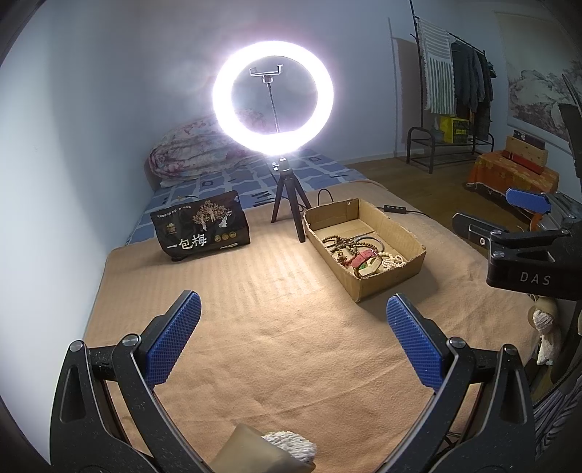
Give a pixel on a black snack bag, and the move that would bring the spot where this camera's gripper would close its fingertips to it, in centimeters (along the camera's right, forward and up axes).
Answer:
(202,229), offset (-22.0, 39.3, 3.5)

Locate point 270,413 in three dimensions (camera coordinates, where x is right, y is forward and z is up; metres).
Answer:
(-0.028, 0.228, -0.252)

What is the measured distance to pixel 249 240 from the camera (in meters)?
0.571

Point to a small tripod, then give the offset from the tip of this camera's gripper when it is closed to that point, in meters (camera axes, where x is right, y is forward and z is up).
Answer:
(295,205), offset (0.010, 0.419, 0.093)

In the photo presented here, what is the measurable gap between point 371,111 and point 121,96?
6.585ft

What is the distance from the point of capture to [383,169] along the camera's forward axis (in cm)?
185.9

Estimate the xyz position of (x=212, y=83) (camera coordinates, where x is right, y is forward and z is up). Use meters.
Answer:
(-0.553, 1.263, 1.019)

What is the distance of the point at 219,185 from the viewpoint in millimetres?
1015

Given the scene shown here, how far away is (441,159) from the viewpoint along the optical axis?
1.990m

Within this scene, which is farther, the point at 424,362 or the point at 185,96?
the point at 185,96

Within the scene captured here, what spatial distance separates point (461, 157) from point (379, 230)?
2.557 meters

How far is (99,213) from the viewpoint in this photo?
0.542 metres

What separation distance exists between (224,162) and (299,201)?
0.682 m

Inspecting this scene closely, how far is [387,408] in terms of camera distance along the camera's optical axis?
210mm

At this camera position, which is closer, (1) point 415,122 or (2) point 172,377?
(2) point 172,377

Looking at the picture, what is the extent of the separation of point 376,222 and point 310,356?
35.7 cm

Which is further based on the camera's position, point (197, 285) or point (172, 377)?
point (197, 285)

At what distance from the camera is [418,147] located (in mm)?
2152

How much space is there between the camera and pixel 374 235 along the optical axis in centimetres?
52.9

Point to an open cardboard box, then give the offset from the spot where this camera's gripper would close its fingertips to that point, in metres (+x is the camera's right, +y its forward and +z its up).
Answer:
[386, 279], offset (0.165, 0.230, -0.054)
